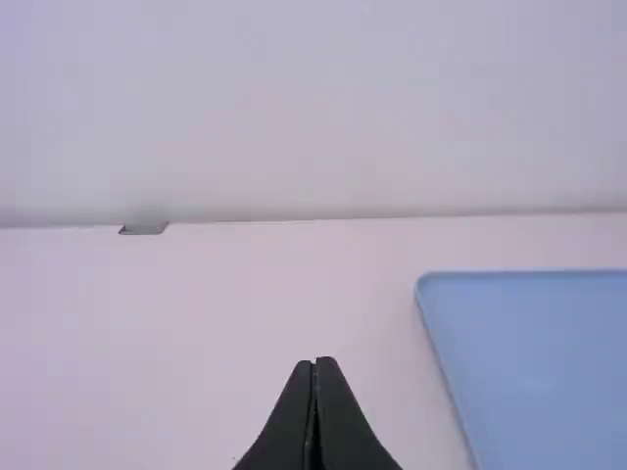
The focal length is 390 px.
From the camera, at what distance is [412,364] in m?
0.34

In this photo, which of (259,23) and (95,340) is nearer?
(95,340)

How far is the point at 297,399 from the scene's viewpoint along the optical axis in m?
0.07

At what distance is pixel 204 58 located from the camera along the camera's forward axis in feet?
1.61

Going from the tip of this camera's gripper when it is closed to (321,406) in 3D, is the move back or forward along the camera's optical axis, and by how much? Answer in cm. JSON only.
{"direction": "back", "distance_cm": 2.4}

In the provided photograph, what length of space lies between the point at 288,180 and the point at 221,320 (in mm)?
256

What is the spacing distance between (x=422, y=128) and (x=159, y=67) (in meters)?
0.36

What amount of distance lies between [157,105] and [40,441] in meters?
0.41

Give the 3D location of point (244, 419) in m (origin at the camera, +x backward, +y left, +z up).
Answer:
(-0.299, 0.055, -0.141)

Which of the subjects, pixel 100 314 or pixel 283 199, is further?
pixel 283 199

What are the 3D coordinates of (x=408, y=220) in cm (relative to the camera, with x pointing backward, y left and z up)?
(-57.6, -14.0, 2.8)

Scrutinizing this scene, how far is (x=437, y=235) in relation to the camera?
0.54 m

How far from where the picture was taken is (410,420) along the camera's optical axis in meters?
0.30

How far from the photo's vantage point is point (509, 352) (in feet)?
1.14

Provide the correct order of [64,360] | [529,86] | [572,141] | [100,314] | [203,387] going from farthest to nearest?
[572,141] → [529,86] → [100,314] → [64,360] → [203,387]

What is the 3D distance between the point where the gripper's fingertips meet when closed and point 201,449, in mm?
233

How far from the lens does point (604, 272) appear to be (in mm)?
446

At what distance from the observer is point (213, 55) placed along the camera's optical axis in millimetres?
489

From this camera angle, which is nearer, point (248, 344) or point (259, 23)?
point (248, 344)

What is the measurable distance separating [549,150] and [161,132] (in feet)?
1.84

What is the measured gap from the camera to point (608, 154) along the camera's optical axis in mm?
562

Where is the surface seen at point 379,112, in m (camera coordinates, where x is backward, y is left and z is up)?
(-0.528, -0.089, 0.175)

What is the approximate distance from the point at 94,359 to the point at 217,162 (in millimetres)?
313

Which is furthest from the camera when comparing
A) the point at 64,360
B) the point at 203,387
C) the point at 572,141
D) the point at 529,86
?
the point at 572,141

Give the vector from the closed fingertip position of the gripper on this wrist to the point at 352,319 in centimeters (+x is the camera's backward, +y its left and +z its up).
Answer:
(-29.9, -3.8, -4.7)

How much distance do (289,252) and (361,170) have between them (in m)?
0.17

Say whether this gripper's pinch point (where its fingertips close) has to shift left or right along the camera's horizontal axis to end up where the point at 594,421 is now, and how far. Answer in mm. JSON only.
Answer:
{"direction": "right", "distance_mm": 209}
